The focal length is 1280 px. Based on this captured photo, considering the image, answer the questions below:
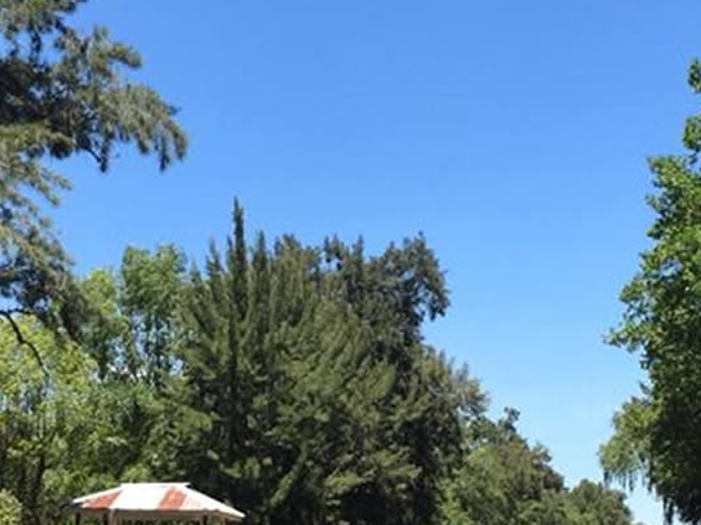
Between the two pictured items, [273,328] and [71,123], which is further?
[273,328]

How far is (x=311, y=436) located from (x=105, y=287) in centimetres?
1894

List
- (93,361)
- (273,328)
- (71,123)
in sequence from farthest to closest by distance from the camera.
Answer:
(93,361) > (273,328) > (71,123)

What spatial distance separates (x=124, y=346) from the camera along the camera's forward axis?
2648 inches

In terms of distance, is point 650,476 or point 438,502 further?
point 438,502

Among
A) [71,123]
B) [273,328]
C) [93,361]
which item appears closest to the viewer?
[71,123]

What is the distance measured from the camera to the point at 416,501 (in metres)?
61.1

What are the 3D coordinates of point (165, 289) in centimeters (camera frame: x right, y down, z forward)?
(-978, 147, 6855)

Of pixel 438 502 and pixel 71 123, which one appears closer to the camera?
pixel 71 123

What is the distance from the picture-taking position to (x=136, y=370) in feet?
222

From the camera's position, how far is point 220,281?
5192 centimetres

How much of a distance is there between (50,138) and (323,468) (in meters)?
27.1

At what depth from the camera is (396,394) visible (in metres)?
65.6

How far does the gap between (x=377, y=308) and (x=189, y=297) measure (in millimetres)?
18132

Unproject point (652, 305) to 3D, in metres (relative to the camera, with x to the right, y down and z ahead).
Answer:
(9.39, 1.33, 39.32)

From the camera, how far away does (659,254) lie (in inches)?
1486

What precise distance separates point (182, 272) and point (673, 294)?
125 feet

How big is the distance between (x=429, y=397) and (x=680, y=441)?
25212 mm

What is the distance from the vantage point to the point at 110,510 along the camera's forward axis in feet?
91.8

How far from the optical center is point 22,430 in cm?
5971

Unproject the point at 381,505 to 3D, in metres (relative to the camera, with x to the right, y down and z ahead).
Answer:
(1.39, 10.85, 56.71)

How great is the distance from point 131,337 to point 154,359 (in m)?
1.71

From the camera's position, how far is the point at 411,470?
57026 millimetres
